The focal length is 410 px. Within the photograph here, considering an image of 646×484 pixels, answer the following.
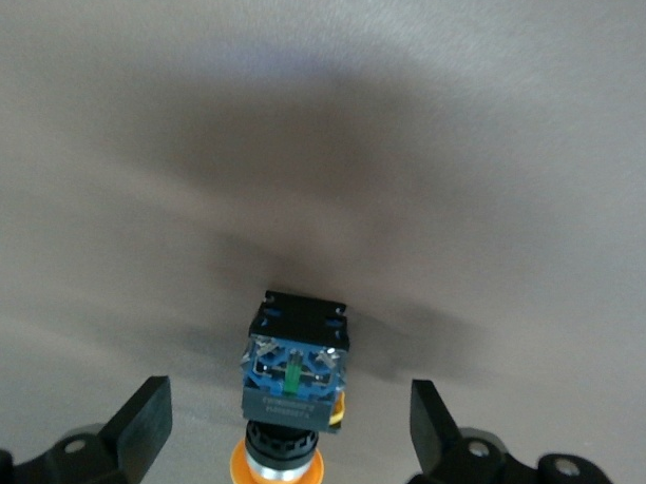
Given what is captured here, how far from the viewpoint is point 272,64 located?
0.416ft

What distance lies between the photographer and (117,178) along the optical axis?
0.143 m

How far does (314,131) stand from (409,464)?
16.1 cm

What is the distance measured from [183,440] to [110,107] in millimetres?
152

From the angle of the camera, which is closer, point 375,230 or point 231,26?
point 231,26

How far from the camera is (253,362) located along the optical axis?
0.142 m

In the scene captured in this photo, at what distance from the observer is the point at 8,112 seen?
13.5cm

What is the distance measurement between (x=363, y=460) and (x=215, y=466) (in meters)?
0.073

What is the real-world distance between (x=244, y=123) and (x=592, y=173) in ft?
0.386

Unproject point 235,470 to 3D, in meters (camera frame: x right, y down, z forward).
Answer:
(-0.036, 0.094, 0.166)

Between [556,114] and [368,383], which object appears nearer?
[556,114]

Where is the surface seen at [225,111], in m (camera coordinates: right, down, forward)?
(-0.032, -0.043, 0.133)

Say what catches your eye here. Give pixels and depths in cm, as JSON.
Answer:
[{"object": "yellow button", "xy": [289, 391], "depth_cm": 14.3}]

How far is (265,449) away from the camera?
0.502 ft

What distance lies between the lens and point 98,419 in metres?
0.190

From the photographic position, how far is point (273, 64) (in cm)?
12.7

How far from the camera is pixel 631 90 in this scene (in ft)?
0.413

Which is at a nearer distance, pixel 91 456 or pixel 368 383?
pixel 91 456
